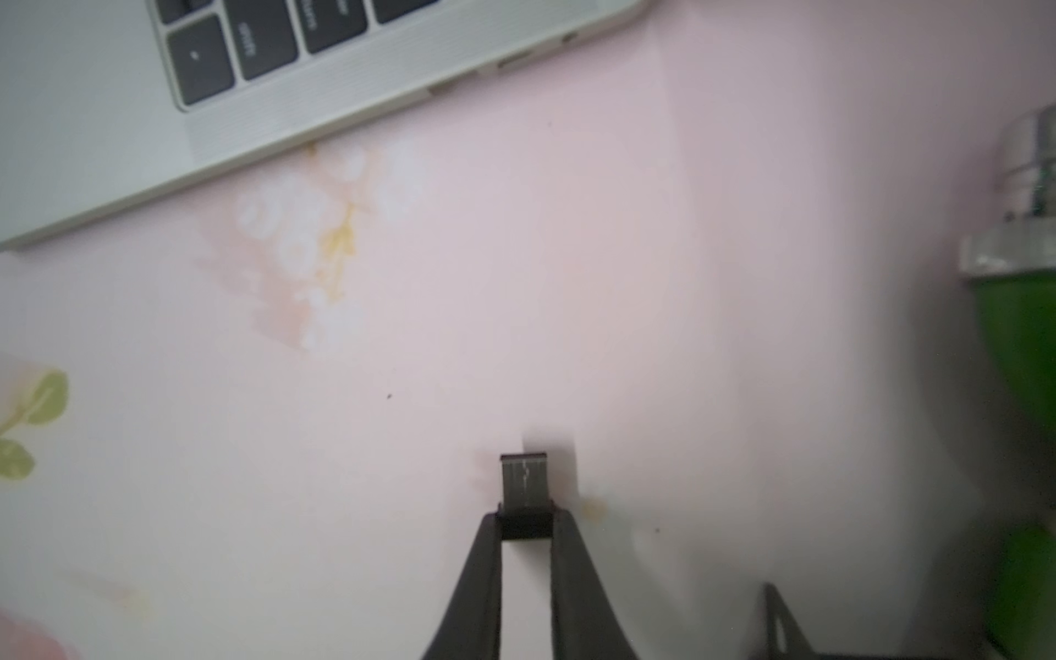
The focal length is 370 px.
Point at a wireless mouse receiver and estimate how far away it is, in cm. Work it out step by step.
Position in the image: (524, 485)
Endpoints: (502, 484), (548, 483)
Apparent size = sqrt((548 - 502)**2 + (484 - 483)**2) = 46 px
Physical size ~ 1.2 cm
Depth = focal length * physical size / apparent size = 370 * 1.2 / 46 = 9.7 cm
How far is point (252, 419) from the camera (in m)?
0.114
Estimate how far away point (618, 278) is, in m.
0.092
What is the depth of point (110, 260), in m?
0.115
